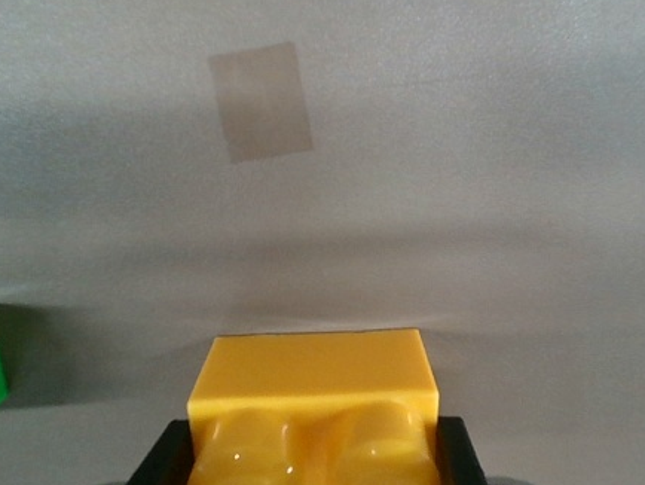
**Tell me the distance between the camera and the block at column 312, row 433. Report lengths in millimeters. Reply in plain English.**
From the lens, the block at column 312, row 433 is about 147 mm away.

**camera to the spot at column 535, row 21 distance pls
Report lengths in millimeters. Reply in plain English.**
The range from the camera to the spot at column 535, row 21 is 156 mm.

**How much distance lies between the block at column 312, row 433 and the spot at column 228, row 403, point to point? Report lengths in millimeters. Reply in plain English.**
The 3D distance between the block at column 312, row 433 and the spot at column 228, row 403 comes to 23 mm.

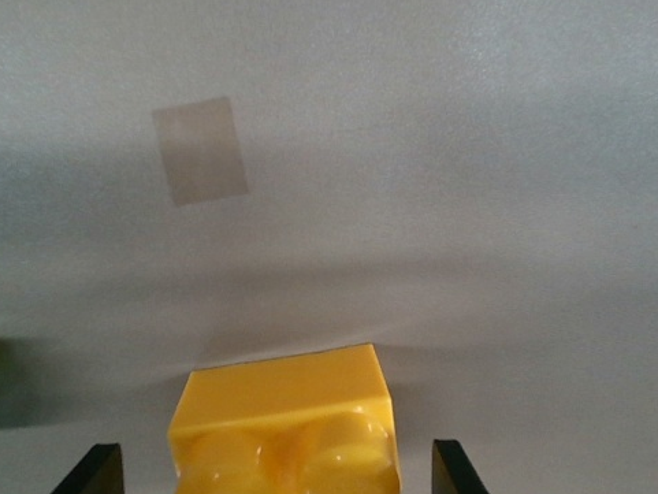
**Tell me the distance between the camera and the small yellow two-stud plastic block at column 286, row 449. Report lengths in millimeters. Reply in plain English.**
From the lens, the small yellow two-stud plastic block at column 286, row 449 is about 150 mm away.

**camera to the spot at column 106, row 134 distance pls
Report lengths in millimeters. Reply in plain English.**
The range from the camera to the spot at column 106, row 134 is 161 mm.

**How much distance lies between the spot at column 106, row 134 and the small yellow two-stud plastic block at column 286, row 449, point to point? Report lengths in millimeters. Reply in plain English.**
The 3D distance between the spot at column 106, row 134 and the small yellow two-stud plastic block at column 286, row 449 comes to 109 mm.

